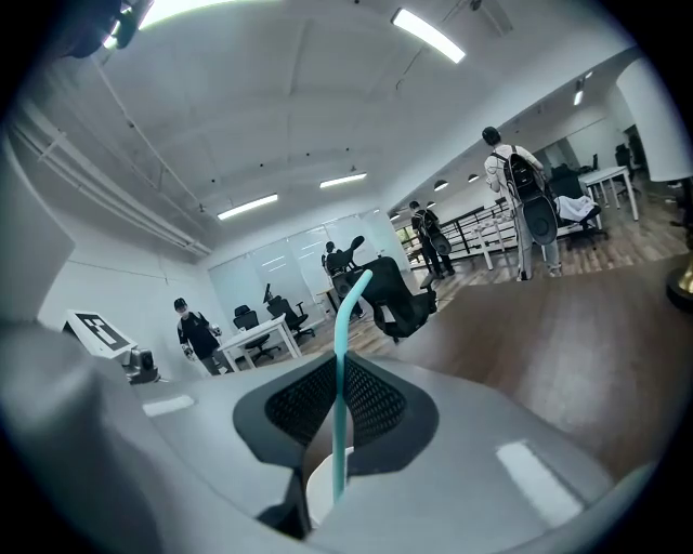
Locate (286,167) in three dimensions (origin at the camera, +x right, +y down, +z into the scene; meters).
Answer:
(-1.348, -2.426, 3.253)

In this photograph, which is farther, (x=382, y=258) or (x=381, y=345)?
(x=381, y=345)

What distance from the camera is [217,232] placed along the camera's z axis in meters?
3.446

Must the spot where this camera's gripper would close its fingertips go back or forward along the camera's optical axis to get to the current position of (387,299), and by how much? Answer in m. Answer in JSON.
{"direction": "forward", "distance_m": 1.113}

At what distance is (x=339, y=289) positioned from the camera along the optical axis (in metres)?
2.932

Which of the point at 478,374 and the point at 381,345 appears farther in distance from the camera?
the point at 381,345

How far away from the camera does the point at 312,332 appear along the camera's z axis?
3.227 metres

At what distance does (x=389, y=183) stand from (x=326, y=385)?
201.98 inches

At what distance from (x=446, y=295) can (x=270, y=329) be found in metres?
2.460

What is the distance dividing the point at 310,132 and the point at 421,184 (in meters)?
2.738

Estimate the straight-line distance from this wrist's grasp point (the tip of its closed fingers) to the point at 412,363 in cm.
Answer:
32.8

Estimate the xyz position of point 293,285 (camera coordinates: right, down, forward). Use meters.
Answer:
(-1.257, 0.301, 3.897)

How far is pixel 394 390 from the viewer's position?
0.202 feet

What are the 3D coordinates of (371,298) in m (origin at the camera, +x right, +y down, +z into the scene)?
(0.214, 0.204, 1.295)

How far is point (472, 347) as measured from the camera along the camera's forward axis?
0.281 m

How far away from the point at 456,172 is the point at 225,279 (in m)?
6.649

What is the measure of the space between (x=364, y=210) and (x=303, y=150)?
2380 millimetres

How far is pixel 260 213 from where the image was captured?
3.807 m

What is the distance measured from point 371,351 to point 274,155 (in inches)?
154.45

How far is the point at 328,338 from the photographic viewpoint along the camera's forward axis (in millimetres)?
2698

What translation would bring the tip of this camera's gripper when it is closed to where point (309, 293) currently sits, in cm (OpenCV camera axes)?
(-88.7, 46.6, 386.3)

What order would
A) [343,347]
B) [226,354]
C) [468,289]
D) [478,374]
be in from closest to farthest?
[343,347] → [478,374] → [468,289] → [226,354]

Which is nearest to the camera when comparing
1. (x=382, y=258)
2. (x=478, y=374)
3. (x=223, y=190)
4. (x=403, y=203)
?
(x=478, y=374)

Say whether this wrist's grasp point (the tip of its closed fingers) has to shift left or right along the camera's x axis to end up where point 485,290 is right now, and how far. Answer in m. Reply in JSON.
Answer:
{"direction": "right", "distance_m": 0.487}

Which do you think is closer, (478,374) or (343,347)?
(343,347)

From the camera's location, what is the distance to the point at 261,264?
374.6 cm

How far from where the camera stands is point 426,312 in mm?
1181
